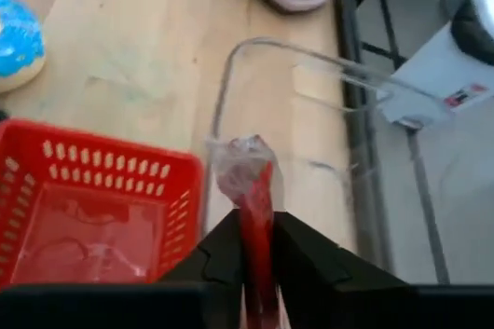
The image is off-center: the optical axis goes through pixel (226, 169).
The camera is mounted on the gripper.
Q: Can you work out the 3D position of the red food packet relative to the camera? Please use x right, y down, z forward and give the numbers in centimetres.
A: (0.7, 1.0, 9.3)
